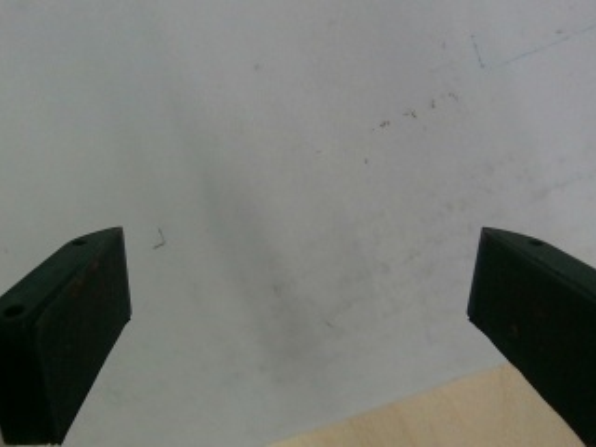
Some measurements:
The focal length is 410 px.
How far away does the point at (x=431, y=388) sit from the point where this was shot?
18.9 centimeters
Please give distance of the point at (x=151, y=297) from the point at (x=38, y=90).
10.1 centimeters
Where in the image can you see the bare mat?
(x=285, y=140)
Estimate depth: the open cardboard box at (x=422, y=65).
Not visible
